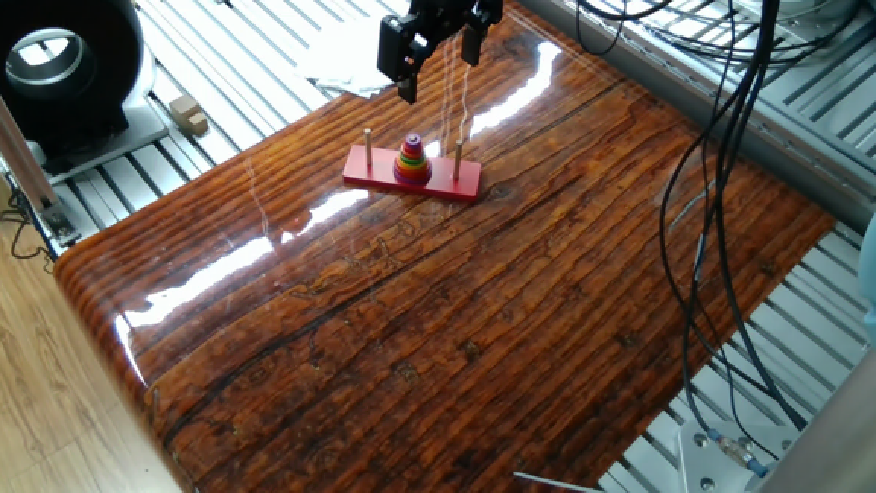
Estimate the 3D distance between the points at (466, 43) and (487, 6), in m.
0.043
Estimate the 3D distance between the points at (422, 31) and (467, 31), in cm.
9.2
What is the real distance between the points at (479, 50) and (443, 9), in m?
0.096
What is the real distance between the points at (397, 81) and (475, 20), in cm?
9.6
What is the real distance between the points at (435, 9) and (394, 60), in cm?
5.9
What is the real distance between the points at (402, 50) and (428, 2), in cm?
5.0
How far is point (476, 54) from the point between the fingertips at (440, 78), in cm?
4.6
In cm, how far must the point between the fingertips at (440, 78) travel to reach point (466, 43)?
4.7
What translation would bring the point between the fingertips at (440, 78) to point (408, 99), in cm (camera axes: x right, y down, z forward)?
-3.3, 2.7, -2.5
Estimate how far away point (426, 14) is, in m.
0.646
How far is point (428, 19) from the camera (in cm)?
65.2
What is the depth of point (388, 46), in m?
0.653
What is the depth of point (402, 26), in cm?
63.2
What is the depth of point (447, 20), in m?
0.659
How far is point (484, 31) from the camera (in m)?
0.723
